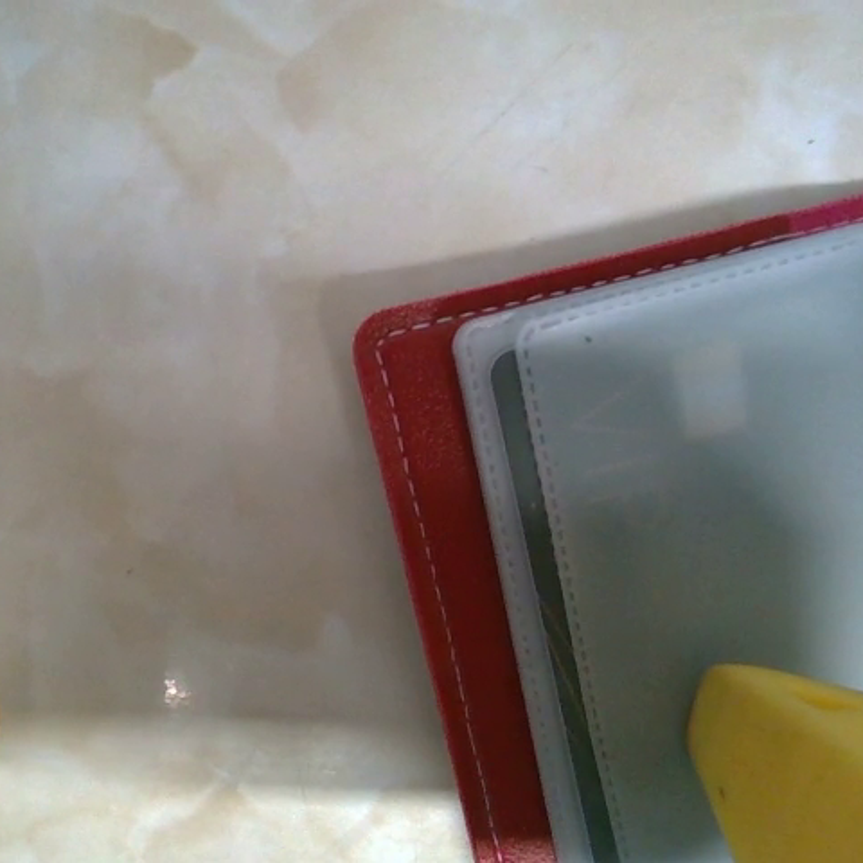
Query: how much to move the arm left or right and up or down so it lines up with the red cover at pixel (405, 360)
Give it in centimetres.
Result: Right: 0.7 cm; up: 4.2 cm.
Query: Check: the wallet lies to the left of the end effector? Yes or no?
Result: No.
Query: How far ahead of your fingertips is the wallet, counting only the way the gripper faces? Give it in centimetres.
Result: 0.7 cm.
